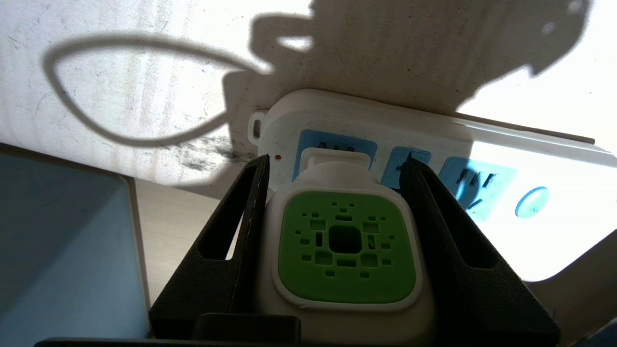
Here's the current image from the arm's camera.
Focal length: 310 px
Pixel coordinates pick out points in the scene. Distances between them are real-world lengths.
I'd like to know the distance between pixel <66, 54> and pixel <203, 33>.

7.4 cm

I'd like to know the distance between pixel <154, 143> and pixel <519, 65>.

20.1 cm

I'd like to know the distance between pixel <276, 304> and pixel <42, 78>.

18.1 cm

